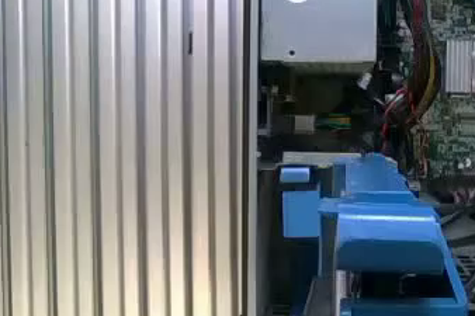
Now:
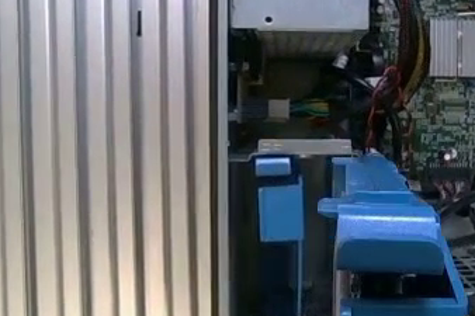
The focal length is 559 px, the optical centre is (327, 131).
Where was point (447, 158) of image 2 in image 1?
[461, 166]
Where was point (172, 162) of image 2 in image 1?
[217, 165]
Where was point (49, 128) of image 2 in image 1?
[114, 134]
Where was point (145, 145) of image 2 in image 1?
[194, 150]
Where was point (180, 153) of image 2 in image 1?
[224, 157]
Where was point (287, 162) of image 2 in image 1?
[307, 171]
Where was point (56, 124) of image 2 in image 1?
[120, 130]
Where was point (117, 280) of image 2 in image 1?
[169, 266]
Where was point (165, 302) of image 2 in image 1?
[209, 287]
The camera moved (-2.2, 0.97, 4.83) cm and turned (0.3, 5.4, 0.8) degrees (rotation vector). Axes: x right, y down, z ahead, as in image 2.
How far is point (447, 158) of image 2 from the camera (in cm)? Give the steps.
Same point in image 1: (461, 166)
Lens distortion: small
Corrected for the turn = (461, 166) rotated by (-0.3, -5.4, -0.8) degrees = (407, 167)
Disparity in x = 407 - 447 = -40 px
Pixels from centre = 407 - 327 = 80 px
Depth = (focal length * move right - pixels from centre * move ahead) / disparity = (559 * (-2.2) - 80 * 4.83) / (-40) = (-1229.8 - 386.4) / (-40) = -1616.2 / (-40) = 40.4 cm
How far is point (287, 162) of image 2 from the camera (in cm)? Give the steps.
Same point in image 1: (307, 171)
Lens distortion: small
Corrected for the turn = (307, 171) rotated by (-0.3, -5.4, -0.8) degrees = (254, 175)
Disparity in x = 254 - 287 = -33 px
Pixels from centre = 254 - 327 = -73 px
Depth = (focal length * move right - pixels from centre * move ahead) / disparity = (559 * (-2.2) - (-73) * 4.83) / (-33) = (-1229.8 - (-352.59)) / (-33) = -877.21 / (-33) = 26.6 cm
